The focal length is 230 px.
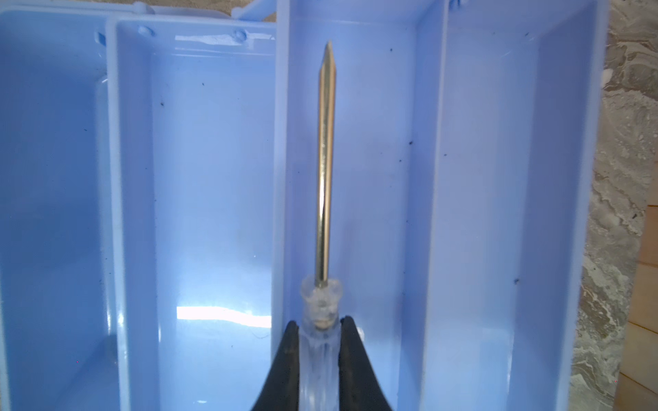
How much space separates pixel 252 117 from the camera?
12.4 cm

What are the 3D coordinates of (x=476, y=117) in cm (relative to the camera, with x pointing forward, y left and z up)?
(11.5, -8.2, 4.0)

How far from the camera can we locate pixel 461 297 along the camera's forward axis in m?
0.125

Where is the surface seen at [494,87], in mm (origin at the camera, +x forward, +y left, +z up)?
(114, -91, 53)

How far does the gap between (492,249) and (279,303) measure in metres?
0.113

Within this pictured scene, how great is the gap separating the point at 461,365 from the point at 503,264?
59 mm

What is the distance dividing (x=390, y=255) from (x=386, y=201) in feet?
0.092

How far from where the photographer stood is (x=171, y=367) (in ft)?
0.434

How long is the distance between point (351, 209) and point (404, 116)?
51mm

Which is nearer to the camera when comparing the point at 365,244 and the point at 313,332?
the point at 313,332

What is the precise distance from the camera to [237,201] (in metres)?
0.127

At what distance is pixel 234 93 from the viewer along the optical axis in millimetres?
123

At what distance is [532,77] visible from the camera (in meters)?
0.114

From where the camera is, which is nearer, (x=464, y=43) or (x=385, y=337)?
(x=464, y=43)

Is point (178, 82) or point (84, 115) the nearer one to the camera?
point (178, 82)

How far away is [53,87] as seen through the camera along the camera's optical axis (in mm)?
162

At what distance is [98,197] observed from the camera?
19.4 centimetres
